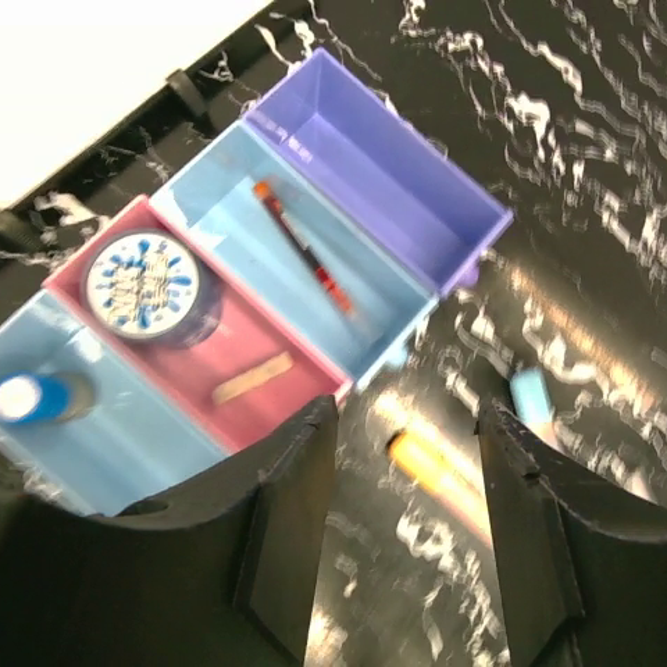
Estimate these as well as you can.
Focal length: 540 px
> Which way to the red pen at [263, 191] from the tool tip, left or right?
left
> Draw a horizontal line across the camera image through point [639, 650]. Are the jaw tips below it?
no
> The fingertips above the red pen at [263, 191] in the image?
no
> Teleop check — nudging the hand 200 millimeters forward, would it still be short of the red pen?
yes
